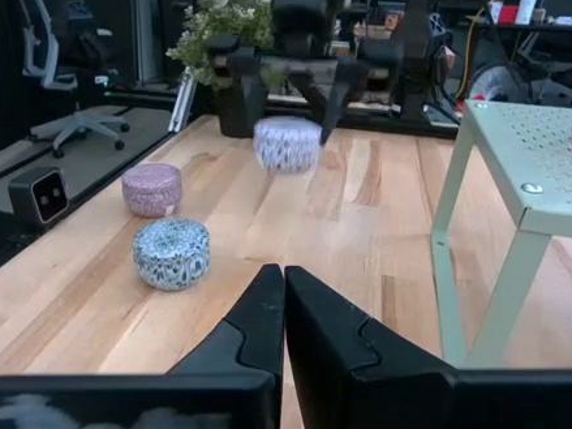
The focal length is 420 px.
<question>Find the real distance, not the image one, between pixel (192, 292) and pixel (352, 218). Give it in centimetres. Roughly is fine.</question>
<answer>20 cm</answer>
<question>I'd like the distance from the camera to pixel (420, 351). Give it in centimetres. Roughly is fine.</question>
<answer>7 cm</answer>
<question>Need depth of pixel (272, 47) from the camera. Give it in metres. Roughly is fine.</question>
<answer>0.42 m</answer>
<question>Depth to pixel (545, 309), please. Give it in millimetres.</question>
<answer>355 mm</answer>
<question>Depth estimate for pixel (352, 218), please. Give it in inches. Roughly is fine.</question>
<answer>18 in</answer>
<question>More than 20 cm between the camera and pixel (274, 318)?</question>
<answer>No</answer>
